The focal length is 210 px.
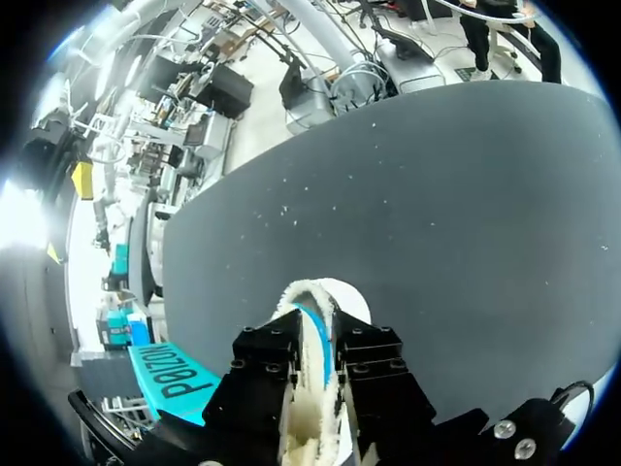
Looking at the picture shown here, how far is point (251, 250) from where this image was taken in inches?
10.43

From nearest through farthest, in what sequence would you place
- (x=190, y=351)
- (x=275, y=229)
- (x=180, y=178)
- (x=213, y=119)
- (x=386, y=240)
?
(x=386, y=240) → (x=275, y=229) → (x=190, y=351) → (x=213, y=119) → (x=180, y=178)

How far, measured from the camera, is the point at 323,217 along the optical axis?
8.25 inches

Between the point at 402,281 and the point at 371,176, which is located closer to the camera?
the point at 402,281

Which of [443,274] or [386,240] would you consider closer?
[443,274]

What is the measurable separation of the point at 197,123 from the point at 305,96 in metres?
1.353

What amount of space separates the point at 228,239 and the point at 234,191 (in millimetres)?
78

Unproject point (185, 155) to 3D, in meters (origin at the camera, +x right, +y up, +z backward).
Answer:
(-1.410, 0.900, -1.739)

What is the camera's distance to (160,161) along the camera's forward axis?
266.2cm

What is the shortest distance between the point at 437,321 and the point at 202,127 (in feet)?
6.844

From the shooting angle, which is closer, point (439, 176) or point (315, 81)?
point (439, 176)

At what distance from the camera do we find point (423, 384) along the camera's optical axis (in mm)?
134

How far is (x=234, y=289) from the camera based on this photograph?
0.917 feet

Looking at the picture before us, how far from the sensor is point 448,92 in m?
0.143

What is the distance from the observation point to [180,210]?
45.8cm

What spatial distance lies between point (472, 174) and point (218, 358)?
0.449m

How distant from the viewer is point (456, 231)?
5.50 inches

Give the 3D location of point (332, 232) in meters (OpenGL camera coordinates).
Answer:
(0.015, 0.007, -0.202)

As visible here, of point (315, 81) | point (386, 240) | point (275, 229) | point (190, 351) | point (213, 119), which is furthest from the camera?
point (213, 119)

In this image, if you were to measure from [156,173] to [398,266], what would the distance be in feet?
12.055

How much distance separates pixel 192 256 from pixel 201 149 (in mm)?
1632

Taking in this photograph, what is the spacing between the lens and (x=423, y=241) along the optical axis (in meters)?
0.155

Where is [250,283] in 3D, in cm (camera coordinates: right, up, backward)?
(-8.8, -5.9, -26.0)
